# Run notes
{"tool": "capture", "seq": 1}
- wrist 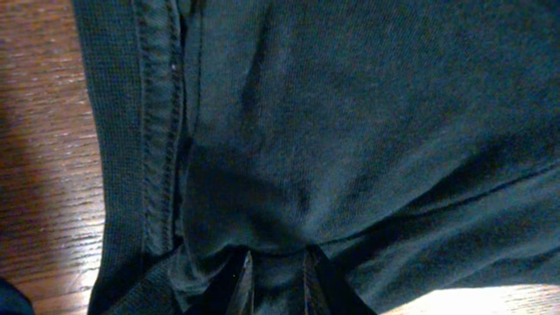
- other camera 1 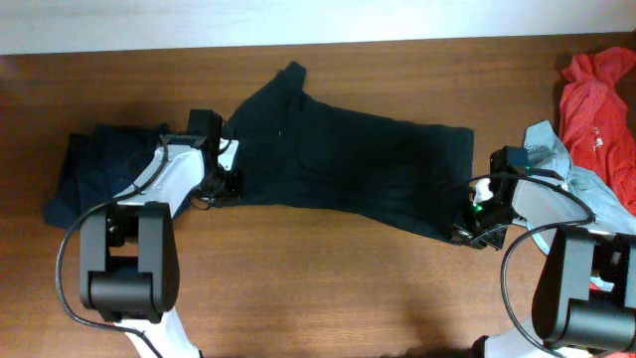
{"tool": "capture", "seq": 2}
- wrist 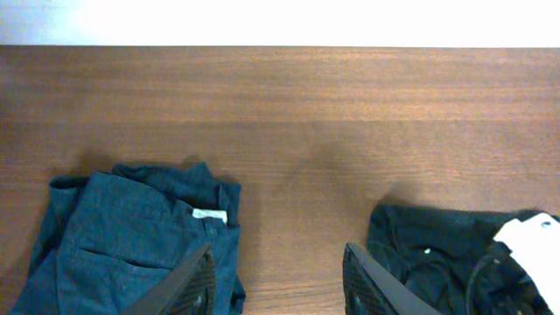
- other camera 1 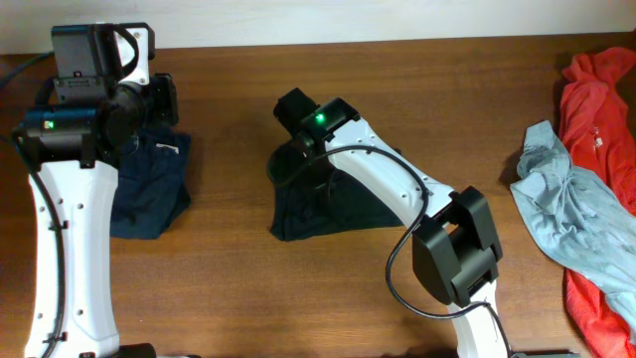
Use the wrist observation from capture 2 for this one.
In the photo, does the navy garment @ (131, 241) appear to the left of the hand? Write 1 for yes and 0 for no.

1

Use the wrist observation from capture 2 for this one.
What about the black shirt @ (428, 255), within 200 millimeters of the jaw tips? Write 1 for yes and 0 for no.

0

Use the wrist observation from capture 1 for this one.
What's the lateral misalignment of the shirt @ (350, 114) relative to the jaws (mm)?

Right: 22 millimeters.

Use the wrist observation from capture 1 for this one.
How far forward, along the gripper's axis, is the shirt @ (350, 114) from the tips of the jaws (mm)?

About 14 millimeters.

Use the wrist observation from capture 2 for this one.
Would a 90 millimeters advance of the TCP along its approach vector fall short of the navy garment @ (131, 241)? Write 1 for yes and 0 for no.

1

